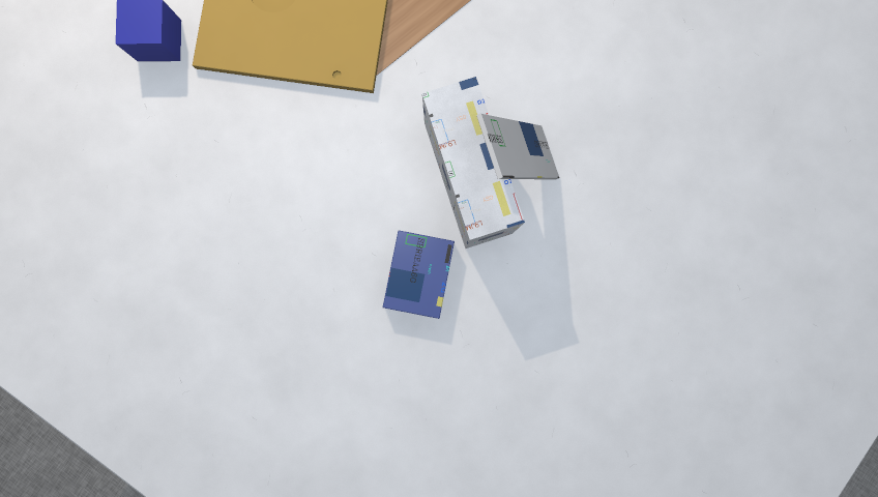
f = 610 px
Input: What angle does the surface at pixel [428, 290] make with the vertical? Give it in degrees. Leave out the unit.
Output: 90
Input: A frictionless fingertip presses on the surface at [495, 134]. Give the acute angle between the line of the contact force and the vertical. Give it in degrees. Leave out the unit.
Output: 57
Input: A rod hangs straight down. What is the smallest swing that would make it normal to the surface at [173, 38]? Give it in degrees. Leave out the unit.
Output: 90
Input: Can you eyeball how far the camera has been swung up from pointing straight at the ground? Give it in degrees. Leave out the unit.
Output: 5
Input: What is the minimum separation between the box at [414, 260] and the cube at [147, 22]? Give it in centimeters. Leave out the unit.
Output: 26.2
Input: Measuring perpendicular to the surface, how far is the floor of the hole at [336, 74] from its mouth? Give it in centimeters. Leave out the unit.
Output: 0.3
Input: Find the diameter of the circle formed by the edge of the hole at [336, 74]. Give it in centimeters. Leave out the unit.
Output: 0.8
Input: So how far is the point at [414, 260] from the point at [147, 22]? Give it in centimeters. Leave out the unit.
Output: 31.3
